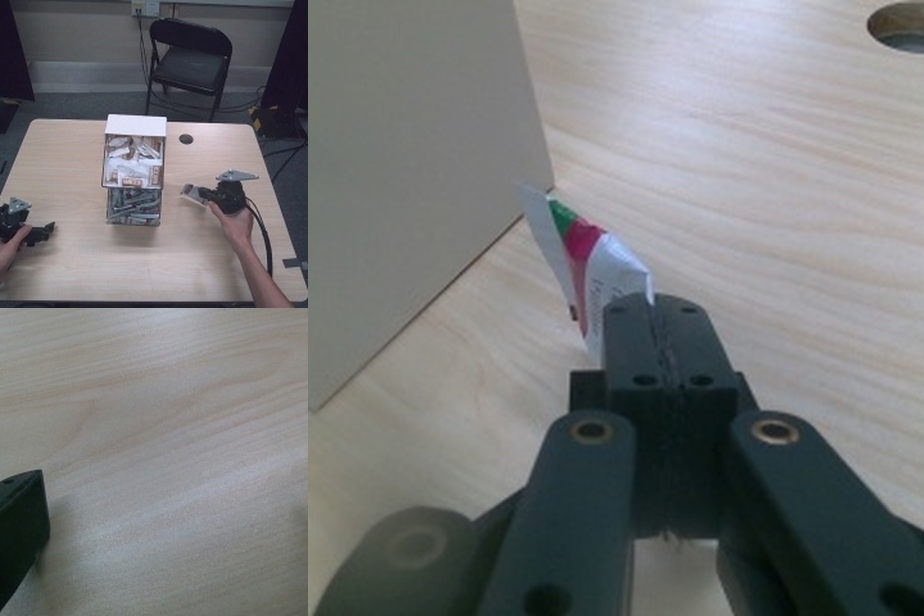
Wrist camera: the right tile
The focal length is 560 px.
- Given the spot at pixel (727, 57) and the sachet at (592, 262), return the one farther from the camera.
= spot at pixel (727, 57)
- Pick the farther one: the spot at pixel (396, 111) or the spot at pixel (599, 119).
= spot at pixel (599, 119)
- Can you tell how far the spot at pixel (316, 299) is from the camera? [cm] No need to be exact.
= 16
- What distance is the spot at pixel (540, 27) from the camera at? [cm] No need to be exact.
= 31
